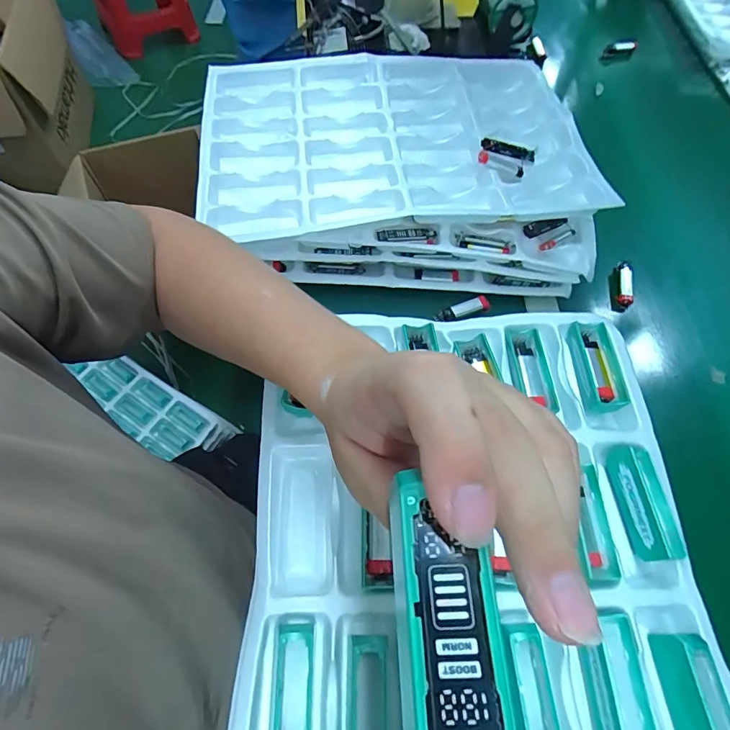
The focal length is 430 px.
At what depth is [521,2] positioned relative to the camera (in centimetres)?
62.3

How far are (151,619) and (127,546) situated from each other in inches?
1.93

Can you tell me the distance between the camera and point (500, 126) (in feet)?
1.84

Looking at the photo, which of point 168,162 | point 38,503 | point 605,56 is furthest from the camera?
point 168,162

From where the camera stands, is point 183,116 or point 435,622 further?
point 183,116

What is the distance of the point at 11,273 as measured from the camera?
224mm

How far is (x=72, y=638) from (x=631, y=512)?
350 millimetres

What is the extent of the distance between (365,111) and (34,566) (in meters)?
0.58

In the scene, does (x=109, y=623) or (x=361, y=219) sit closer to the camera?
(x=109, y=623)

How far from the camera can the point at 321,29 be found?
0.60 metres

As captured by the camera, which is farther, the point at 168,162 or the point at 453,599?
the point at 168,162

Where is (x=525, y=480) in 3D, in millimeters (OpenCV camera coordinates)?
(42, 30, 114)

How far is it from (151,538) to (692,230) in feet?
2.75

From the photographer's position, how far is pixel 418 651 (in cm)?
9.7

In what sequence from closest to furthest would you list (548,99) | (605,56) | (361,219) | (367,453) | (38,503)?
(367,453)
(38,503)
(361,219)
(548,99)
(605,56)

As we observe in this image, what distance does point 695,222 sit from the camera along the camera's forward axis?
27.30 inches

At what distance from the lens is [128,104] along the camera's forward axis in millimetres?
2179

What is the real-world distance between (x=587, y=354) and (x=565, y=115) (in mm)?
386

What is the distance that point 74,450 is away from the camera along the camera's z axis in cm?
23.1

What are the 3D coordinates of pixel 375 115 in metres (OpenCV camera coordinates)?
(0.013, -0.319, 0.556)

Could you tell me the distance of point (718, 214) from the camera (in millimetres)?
684

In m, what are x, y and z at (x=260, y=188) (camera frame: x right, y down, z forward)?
(-0.123, -0.209, 0.514)

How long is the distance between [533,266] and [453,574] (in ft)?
1.55
